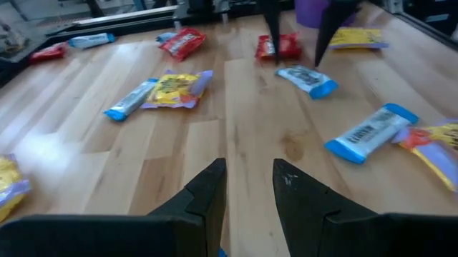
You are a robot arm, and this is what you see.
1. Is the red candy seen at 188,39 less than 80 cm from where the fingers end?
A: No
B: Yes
B
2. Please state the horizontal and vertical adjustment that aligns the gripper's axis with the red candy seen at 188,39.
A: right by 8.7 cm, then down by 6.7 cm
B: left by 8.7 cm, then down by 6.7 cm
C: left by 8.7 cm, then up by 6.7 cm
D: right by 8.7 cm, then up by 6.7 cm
C
